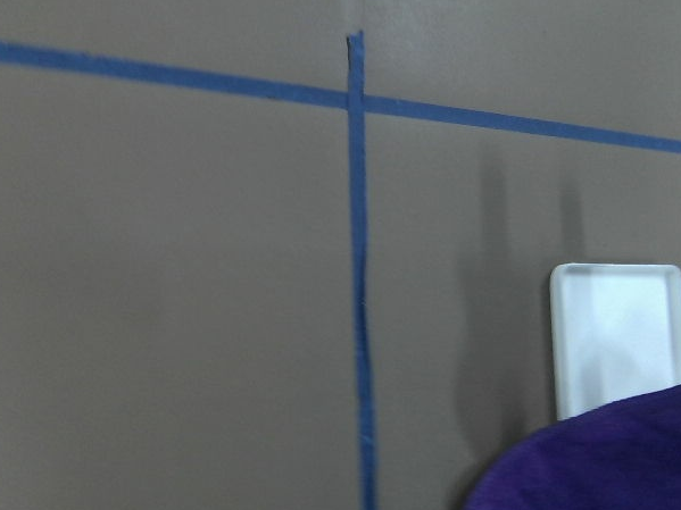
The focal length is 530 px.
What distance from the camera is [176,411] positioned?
0.927 feet

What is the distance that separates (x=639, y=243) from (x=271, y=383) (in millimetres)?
271

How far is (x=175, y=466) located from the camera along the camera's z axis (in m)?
0.28

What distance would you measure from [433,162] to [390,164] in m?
0.03

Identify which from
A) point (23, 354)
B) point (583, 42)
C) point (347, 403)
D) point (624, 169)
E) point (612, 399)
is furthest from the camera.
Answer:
point (583, 42)

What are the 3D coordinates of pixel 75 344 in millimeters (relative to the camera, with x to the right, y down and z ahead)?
(-135, 46, 271)

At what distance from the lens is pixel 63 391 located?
0.27 m

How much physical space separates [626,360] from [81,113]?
1.190ft

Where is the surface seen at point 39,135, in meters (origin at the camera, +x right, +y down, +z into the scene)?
(-0.159, -0.063, 0.280)

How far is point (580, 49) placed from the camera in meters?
0.41

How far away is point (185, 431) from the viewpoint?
0.28 meters

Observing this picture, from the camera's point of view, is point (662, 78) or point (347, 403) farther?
point (662, 78)

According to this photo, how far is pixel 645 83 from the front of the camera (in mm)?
406

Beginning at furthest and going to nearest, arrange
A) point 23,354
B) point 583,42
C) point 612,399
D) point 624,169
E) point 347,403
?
point 583,42, point 624,169, point 612,399, point 347,403, point 23,354

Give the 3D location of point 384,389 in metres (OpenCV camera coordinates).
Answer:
(0.027, 0.081, 0.318)

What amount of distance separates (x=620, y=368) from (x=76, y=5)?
0.39 m

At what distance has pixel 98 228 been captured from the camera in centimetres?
28.3

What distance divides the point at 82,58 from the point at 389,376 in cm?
25.1

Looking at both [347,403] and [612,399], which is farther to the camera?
[612,399]

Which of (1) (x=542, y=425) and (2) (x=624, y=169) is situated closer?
(1) (x=542, y=425)

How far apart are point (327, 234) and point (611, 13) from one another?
0.30 meters

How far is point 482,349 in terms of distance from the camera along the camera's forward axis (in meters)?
0.33

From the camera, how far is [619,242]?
36.7 centimetres
